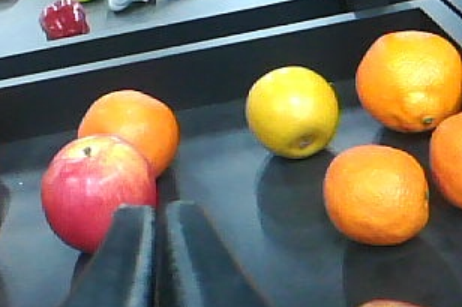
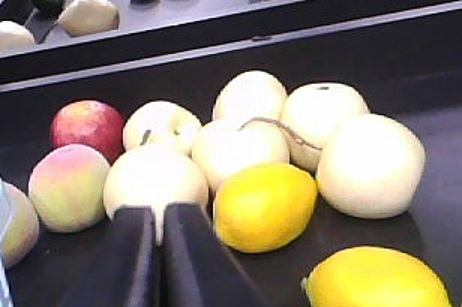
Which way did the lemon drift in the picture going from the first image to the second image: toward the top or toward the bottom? toward the bottom
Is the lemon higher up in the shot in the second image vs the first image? no
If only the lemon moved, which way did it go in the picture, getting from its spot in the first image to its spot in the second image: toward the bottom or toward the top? toward the bottom
